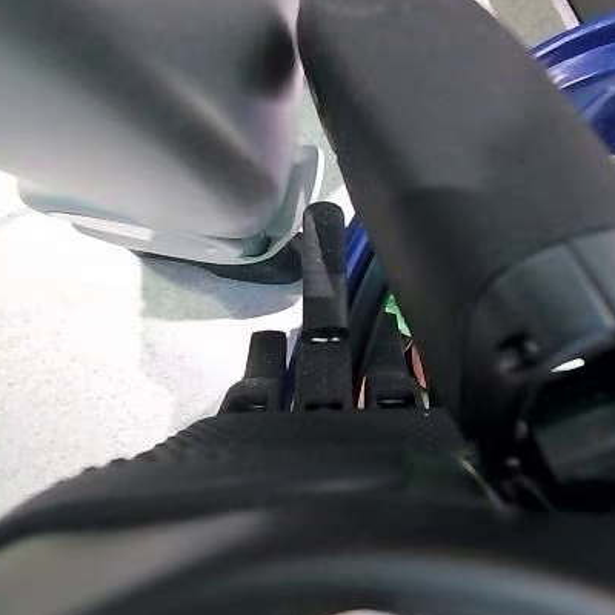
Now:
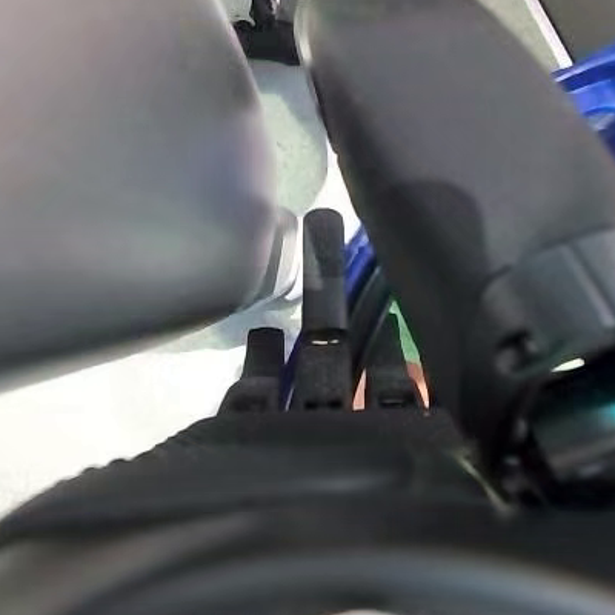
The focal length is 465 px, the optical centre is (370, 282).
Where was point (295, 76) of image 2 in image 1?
hidden
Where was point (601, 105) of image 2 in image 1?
out of view
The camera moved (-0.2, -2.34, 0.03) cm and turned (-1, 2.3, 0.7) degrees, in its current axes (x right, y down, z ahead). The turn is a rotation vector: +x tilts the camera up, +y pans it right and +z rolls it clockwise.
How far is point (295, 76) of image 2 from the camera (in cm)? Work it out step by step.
In image 1: hidden, so can't triangulate
Depth ≈ 50.5 cm
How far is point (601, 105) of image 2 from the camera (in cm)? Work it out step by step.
In image 1: out of view, so can't triangulate
Depth ≈ 22.9 cm
